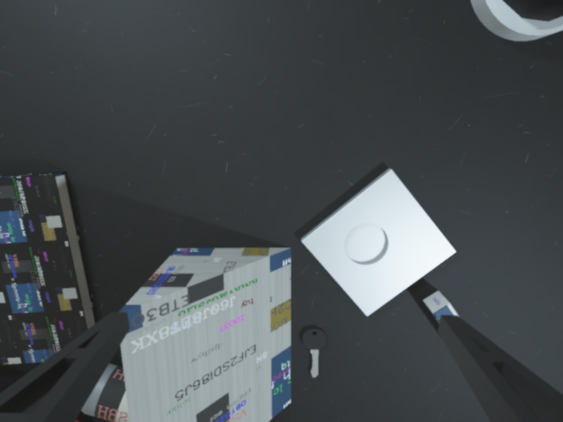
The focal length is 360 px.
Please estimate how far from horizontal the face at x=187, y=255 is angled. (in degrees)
90 deg.
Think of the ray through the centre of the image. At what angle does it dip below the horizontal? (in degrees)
77 deg.
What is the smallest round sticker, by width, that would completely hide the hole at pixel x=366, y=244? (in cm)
3.7 centimetres.
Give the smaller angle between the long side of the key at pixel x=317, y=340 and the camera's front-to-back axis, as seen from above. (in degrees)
4 deg.
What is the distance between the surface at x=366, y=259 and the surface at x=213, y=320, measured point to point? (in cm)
13.6 centimetres.
